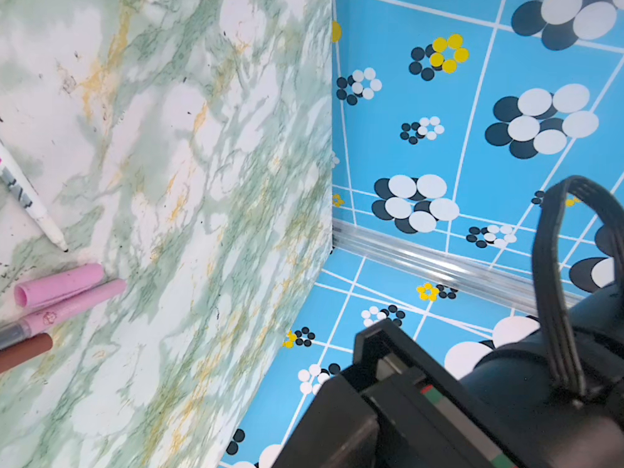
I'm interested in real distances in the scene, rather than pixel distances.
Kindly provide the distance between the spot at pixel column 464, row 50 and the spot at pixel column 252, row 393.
approx. 53.2cm
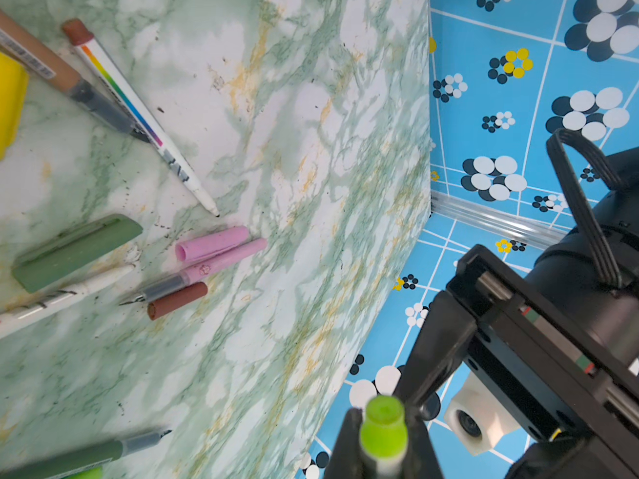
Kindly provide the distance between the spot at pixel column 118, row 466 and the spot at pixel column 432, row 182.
approx. 75.6cm
